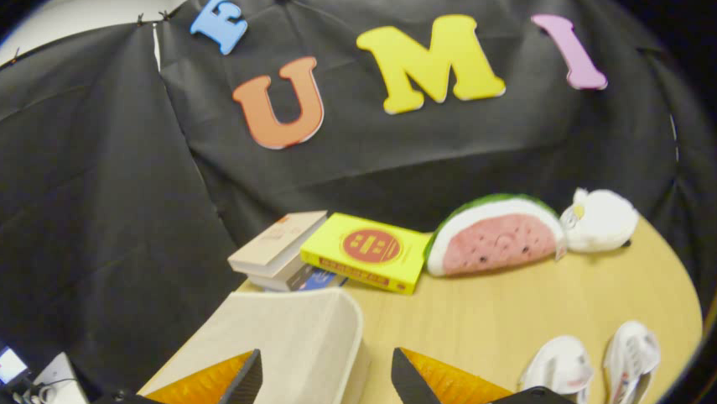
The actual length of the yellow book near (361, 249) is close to 260 millimetres.
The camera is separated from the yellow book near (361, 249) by 578 millimetres.
